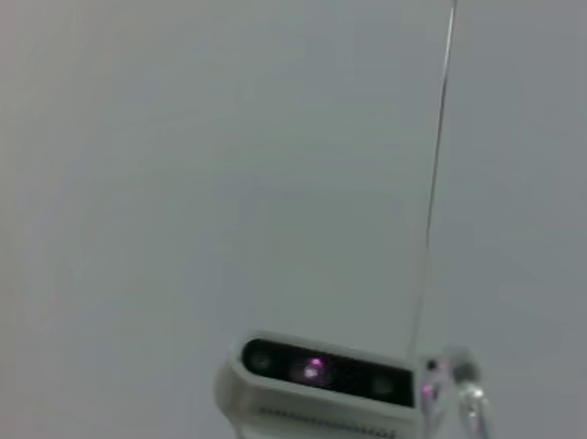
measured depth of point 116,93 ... 777mm
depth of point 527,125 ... 747mm
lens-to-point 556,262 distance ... 721mm
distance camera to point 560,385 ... 698mm
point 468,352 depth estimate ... 710mm
